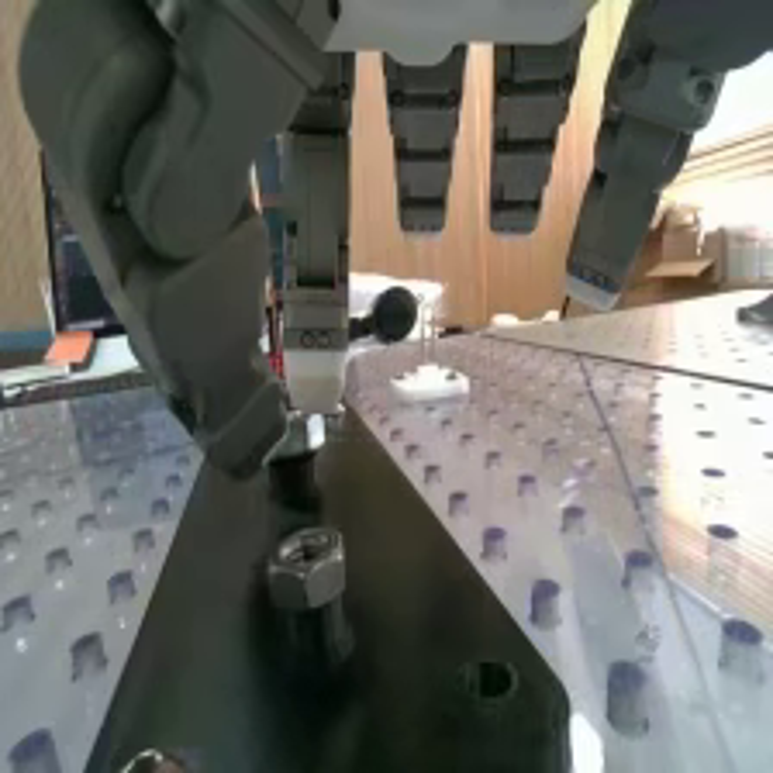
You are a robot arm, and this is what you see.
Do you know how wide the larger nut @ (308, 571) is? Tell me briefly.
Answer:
About 0.5 in across.
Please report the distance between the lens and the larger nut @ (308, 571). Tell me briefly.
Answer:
About 3.1 in from the camera.
